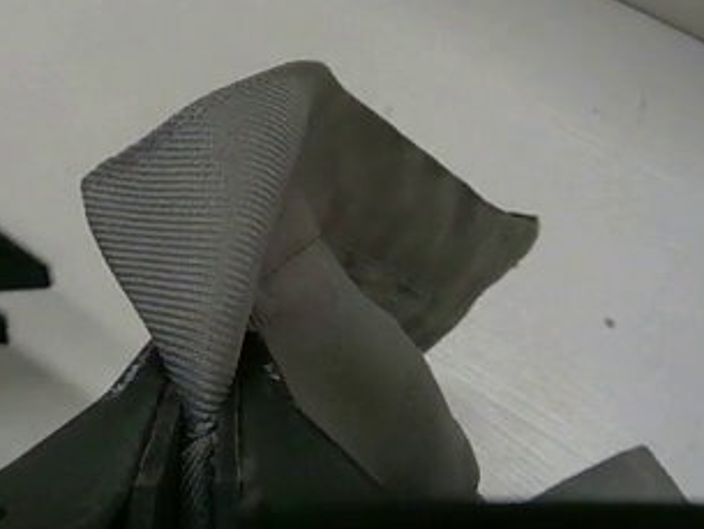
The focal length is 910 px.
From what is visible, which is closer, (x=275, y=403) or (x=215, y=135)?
(x=275, y=403)

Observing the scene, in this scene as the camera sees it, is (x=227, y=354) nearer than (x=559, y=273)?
Yes

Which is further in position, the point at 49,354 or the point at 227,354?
the point at 49,354

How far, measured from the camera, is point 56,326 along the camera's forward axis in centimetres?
59.8

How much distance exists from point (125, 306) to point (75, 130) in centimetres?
14.7

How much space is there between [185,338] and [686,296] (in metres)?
0.536

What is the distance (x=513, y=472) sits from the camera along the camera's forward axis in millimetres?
560

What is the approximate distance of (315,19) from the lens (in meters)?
0.685

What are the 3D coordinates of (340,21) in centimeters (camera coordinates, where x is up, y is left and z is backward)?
(18.3, 1.0, -68.3)

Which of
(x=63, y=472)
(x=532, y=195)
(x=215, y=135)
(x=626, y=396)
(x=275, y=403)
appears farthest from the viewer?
(x=532, y=195)

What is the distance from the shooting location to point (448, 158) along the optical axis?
639mm

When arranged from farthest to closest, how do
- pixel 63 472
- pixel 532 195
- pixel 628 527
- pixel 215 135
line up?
pixel 532 195 > pixel 215 135 > pixel 63 472 > pixel 628 527

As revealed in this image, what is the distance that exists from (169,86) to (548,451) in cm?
36.8

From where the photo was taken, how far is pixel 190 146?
0.429 ft

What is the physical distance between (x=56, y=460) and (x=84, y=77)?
63.1 centimetres

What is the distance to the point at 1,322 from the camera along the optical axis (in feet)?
1.281

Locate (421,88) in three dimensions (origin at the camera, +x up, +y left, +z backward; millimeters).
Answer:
(127, -48, -660)

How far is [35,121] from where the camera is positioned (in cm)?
65.8

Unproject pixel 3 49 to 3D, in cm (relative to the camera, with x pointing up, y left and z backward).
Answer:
(16.9, 27.4, -68.2)

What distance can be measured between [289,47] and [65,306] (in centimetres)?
25.3

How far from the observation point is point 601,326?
59.2cm

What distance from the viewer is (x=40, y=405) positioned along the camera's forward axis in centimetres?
57.7

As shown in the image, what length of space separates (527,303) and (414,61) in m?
0.199
